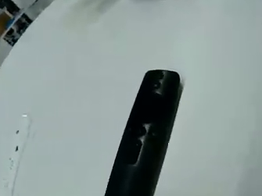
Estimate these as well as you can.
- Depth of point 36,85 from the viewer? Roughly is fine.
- 30cm
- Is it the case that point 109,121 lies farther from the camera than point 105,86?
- no
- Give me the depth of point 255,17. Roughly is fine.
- 18cm
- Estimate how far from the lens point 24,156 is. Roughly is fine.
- 22cm
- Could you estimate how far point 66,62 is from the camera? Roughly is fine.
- 28cm
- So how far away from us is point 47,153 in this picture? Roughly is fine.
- 20cm
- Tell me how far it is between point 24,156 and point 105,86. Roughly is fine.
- 18cm
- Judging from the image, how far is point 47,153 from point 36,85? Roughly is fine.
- 16cm
